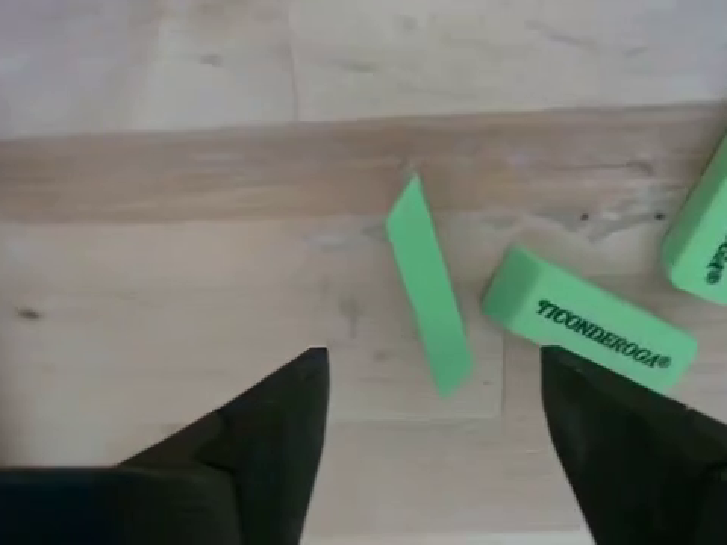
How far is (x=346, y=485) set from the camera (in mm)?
192

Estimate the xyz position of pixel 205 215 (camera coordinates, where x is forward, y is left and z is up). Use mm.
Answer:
(167, 53, 19)

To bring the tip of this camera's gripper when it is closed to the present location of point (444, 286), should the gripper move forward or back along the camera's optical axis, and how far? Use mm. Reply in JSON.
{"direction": "forward", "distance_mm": 50}

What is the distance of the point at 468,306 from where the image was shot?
0.164 meters

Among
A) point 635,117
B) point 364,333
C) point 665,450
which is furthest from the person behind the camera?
point 364,333

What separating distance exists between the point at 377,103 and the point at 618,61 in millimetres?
70

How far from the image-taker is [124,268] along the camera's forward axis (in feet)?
0.579

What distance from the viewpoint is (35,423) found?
20.2 centimetres

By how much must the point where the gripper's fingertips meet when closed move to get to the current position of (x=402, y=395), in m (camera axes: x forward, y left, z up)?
(0.069, 0.001, -0.025)

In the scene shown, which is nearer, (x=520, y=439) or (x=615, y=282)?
(x=615, y=282)

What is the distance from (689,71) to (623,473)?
0.120m

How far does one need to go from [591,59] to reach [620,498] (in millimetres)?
119

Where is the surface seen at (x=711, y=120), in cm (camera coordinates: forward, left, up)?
(13.8, -10.2, 4.5)

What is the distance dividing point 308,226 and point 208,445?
0.106 metres

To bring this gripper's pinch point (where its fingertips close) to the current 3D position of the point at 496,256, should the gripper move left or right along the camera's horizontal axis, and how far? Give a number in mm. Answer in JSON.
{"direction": "right", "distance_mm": 28}

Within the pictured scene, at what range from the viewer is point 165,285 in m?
0.177

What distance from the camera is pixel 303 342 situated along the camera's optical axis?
177 mm

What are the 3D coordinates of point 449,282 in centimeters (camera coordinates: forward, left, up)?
(15.8, -2.8, -0.3)

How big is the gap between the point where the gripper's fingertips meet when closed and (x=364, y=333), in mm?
65

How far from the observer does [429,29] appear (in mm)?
141

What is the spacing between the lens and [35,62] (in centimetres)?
15.9

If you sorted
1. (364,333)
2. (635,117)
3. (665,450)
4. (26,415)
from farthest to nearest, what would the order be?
(26,415)
(364,333)
(635,117)
(665,450)

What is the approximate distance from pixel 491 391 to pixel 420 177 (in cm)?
7.9

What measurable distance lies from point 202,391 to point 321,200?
88 mm

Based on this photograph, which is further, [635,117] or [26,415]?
[26,415]

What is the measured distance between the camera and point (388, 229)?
160 mm

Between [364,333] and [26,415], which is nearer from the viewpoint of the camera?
[364,333]
